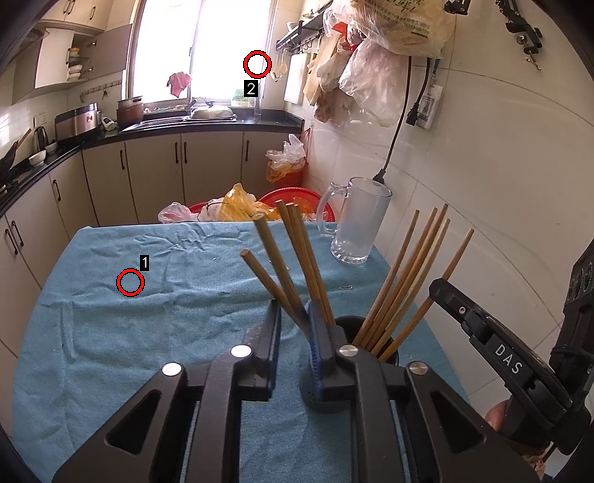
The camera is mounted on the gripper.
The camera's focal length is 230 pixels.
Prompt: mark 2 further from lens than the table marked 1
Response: yes

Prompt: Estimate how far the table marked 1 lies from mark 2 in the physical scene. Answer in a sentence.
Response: They're about 1.804 m apart.

